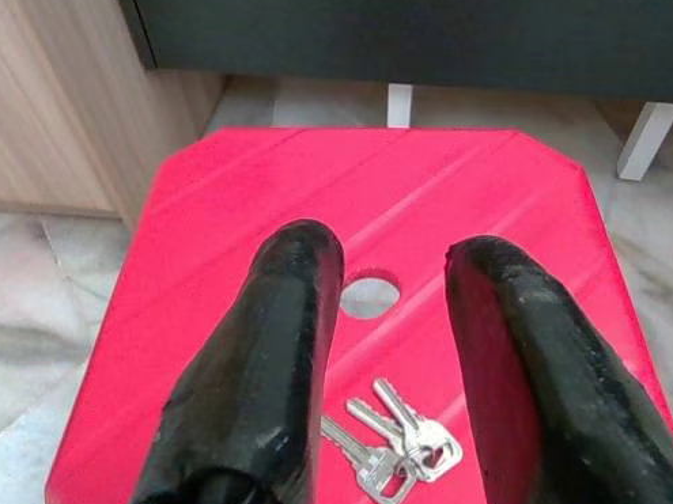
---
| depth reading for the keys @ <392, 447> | 0.221m. |
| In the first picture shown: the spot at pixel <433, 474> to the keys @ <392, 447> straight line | 0.019m. |
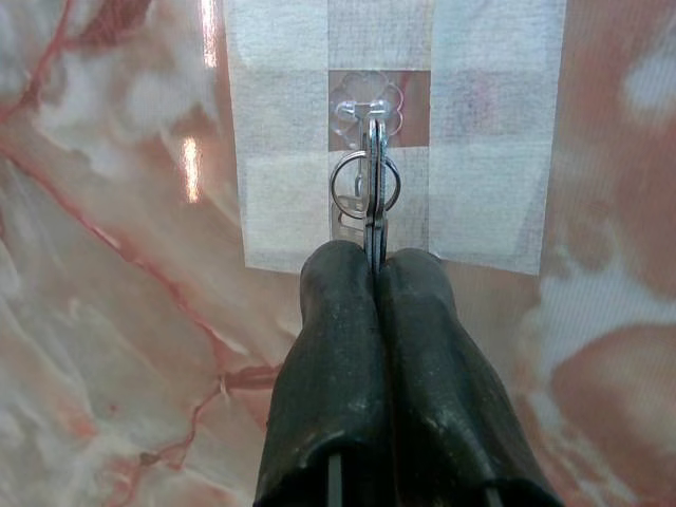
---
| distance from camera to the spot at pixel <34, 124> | 0.166m. |
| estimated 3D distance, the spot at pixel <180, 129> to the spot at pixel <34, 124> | 0.067m. |
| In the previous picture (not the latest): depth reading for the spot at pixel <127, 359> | 0.254m. |
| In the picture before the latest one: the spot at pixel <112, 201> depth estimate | 0.775m. |
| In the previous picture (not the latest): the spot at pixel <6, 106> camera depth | 0.661m. |
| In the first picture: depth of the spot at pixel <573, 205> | 0.305m. |
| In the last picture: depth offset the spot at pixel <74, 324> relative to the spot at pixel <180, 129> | 0.052m. |
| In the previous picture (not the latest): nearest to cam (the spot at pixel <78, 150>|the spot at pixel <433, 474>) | The spot at pixel <433, 474>. |
